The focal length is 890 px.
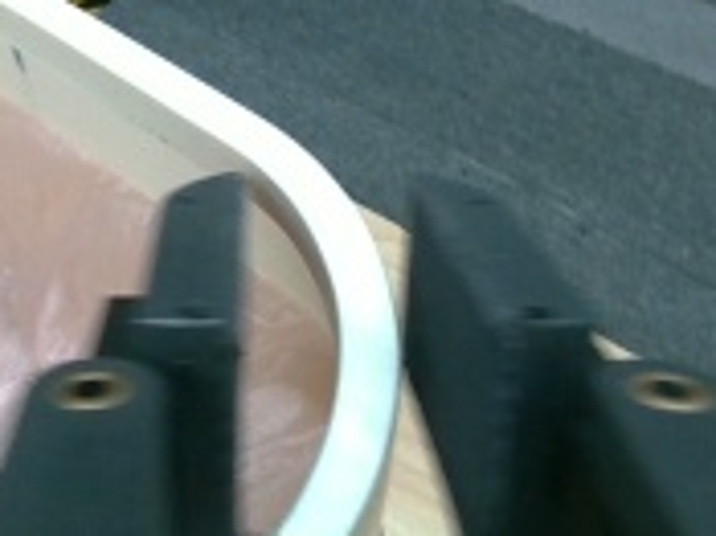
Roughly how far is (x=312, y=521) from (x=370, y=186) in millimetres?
1243

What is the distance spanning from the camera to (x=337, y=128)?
1.375m

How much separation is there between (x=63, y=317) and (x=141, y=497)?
116mm

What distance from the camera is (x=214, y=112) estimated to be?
10.6 cm

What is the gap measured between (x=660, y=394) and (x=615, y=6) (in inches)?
64.21

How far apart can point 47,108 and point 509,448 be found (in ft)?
0.331

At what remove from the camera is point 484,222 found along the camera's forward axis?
9.0cm

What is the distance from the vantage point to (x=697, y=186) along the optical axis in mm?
1351

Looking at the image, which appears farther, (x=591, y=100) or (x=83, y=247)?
(x=591, y=100)

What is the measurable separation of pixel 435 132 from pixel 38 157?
1252 mm

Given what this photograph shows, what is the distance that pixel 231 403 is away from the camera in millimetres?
73

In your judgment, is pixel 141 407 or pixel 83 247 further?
pixel 83 247

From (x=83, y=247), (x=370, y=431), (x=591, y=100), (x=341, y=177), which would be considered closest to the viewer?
(x=370, y=431)

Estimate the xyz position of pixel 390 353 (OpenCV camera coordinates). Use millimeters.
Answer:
(3, 8, 87)

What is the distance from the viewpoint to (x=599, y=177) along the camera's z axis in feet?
4.425

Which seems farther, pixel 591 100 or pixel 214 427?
pixel 591 100

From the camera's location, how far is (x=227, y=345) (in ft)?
0.234

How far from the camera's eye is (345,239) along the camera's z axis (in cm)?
9.3

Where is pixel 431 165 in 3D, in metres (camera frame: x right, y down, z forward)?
(0.106, -0.154, 1.343)

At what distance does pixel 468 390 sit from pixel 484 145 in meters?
1.316

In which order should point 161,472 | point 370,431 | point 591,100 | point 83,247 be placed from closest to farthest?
point 161,472
point 370,431
point 83,247
point 591,100

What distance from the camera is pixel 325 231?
9.3cm

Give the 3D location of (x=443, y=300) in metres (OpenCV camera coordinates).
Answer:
(0.008, 0.003, 0.085)
